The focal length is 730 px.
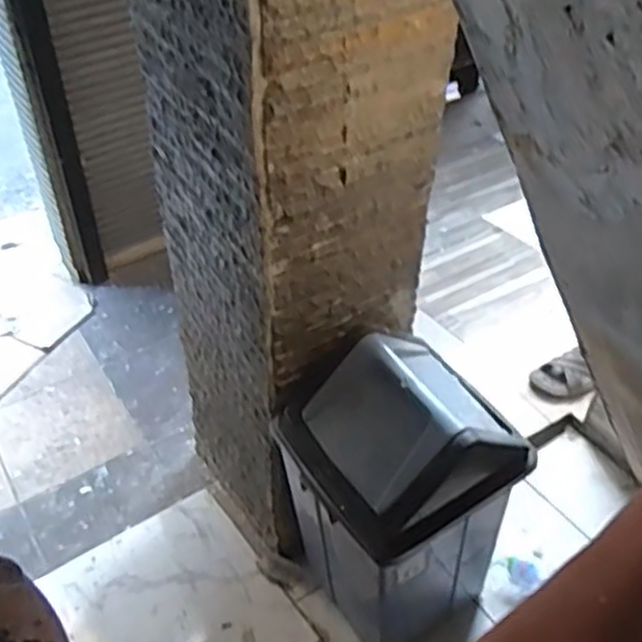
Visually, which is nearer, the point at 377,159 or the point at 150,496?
the point at 377,159

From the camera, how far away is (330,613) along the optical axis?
146.5cm

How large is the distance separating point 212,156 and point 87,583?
1.012 metres

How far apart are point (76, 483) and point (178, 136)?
1011mm

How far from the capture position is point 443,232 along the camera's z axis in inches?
96.45

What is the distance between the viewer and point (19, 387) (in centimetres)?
198.9

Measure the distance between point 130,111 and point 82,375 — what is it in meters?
0.742

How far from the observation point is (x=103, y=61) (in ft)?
6.417

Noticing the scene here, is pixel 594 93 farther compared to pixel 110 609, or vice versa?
pixel 110 609

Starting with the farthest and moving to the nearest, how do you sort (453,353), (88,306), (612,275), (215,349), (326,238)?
(88,306), (453,353), (215,349), (326,238), (612,275)

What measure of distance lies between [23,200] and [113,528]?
4.817ft

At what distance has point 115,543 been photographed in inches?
65.26

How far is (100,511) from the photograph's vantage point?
67.83 inches

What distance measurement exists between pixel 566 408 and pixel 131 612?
1.103 metres

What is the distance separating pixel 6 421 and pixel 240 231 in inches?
45.74

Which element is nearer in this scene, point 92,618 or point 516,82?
point 516,82

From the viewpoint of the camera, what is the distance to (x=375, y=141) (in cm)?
101.5

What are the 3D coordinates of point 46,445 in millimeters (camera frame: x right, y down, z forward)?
(-689, 315, 1859)

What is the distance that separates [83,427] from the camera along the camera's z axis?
1.922m

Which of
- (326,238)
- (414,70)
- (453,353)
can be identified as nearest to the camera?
(414,70)

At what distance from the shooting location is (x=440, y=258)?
232.8 centimetres

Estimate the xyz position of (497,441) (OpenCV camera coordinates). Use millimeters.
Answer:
(260, 176, 1069)

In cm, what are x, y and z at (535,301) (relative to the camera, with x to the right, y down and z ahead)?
(63.1, -5.7, 214.7)
